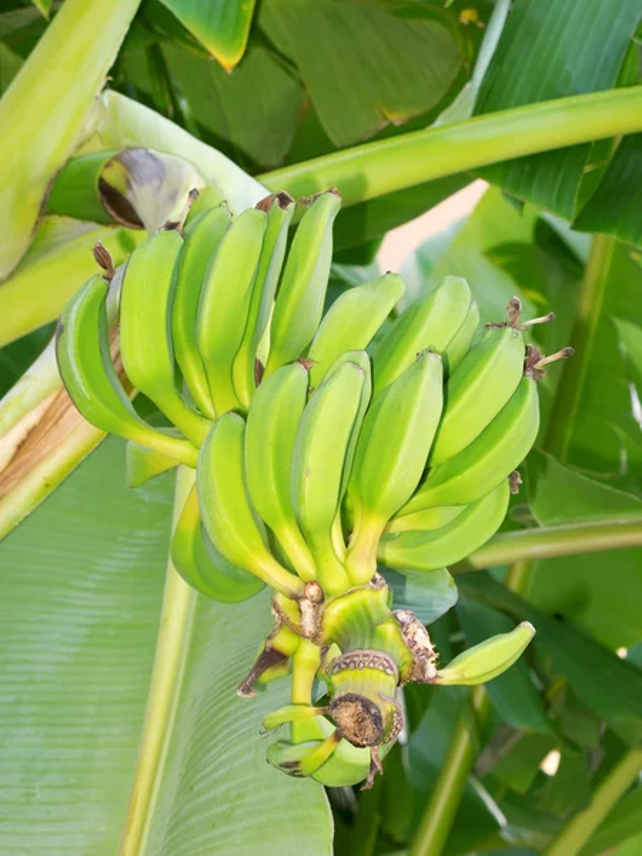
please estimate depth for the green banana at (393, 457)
83.6 cm

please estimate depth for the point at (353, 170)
123.9 cm

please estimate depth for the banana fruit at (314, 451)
82.3 cm

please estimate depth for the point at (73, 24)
116.5 cm

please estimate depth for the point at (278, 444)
87.0 cm

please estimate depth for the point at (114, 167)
108.5 cm

